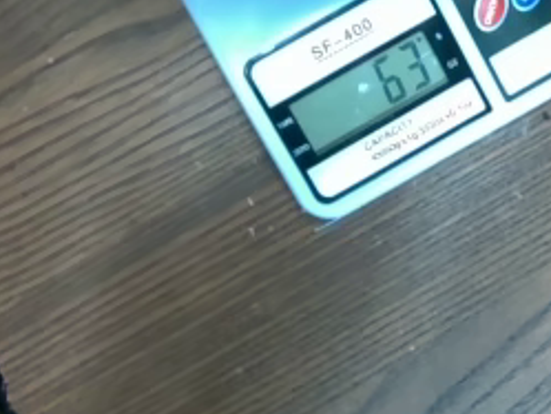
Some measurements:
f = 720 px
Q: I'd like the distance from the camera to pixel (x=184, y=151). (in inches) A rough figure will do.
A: 10 in
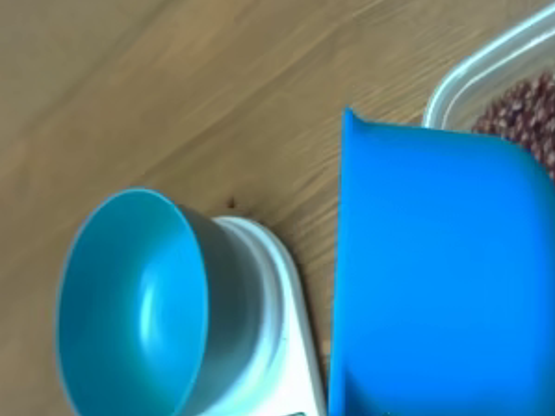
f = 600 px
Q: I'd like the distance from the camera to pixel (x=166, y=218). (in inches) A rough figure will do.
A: 17 in
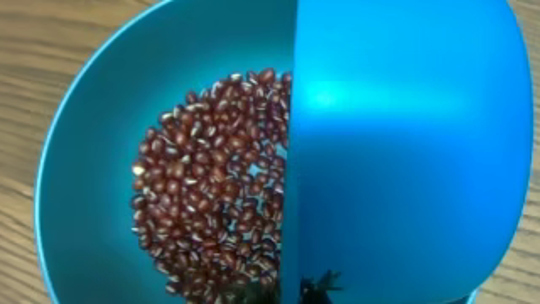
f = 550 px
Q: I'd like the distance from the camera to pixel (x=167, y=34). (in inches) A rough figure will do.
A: 9 in
